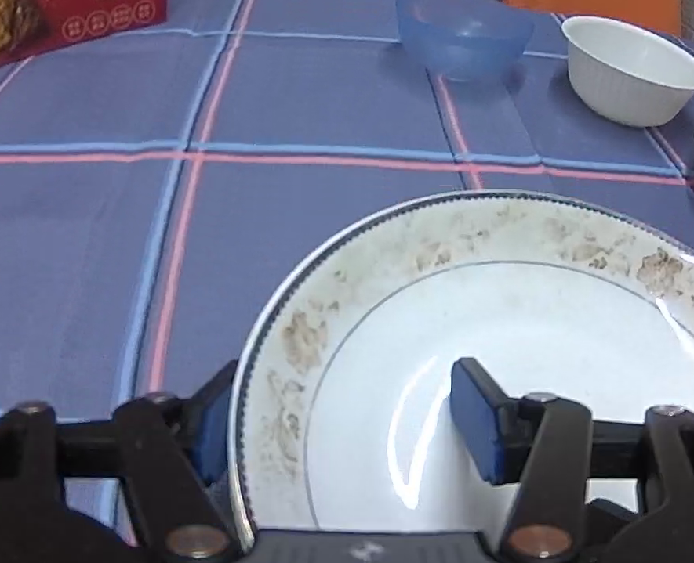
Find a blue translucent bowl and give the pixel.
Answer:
(464,34)

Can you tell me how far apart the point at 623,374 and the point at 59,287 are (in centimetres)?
21.5

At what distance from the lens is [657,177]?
0.323 meters

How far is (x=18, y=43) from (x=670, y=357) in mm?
441

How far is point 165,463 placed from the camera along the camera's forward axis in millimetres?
83

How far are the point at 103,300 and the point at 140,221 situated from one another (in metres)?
0.050

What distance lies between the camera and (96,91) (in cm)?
33.7

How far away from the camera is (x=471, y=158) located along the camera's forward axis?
1.034ft

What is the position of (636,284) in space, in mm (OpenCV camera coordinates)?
(95, 3, 177)

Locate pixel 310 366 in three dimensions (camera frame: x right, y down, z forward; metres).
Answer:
(-0.009, 0.022, 0.147)

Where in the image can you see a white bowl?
(633, 70)

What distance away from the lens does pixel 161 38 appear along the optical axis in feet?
1.300

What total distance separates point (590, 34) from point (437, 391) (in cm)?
35.7

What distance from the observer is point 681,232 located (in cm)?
28.6

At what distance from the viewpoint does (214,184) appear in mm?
280

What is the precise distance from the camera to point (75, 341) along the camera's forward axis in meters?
0.207

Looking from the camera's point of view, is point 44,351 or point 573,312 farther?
point 44,351

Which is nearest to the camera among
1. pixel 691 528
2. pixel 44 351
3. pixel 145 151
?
pixel 691 528

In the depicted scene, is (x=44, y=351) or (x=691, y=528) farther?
(x=44, y=351)
